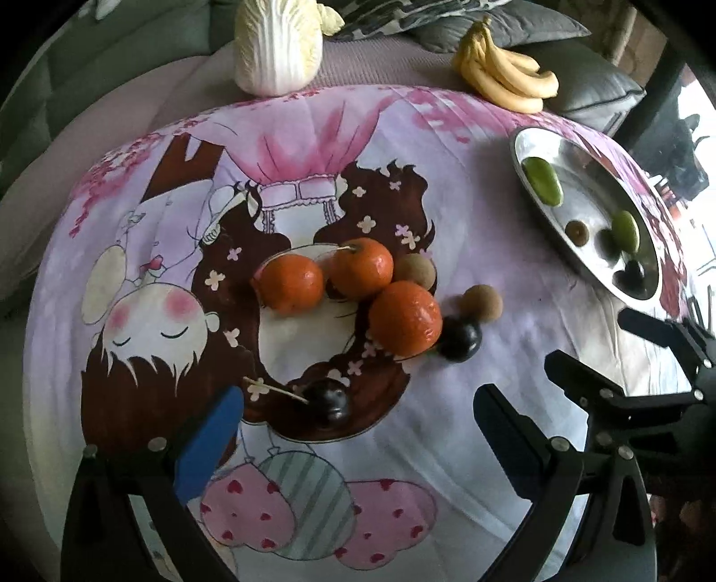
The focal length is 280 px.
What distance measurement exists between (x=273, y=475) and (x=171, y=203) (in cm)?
22.5

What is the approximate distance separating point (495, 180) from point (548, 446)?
23.3cm

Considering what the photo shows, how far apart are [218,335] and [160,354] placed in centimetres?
4.5

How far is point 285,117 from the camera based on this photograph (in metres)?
0.23

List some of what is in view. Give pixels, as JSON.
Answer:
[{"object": "pale cabbage", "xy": [280, 49]}, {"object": "metal tray", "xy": [586, 197]}]

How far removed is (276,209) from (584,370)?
0.22 m

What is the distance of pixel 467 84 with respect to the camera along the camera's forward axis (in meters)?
0.30

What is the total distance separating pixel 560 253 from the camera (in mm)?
188

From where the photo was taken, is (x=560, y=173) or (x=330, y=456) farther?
(x=560, y=173)

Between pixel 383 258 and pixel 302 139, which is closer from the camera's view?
pixel 383 258

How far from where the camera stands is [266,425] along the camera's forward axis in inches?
5.69

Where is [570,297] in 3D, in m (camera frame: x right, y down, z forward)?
(0.178, -0.008, 0.178)

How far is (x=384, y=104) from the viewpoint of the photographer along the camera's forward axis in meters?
0.24

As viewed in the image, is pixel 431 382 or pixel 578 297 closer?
pixel 431 382

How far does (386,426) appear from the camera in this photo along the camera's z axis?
0.487 feet

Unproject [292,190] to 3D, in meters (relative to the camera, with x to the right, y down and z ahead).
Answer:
(-0.050, -0.092, 0.198)

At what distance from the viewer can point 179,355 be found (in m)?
0.15

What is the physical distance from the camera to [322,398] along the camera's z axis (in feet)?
0.45
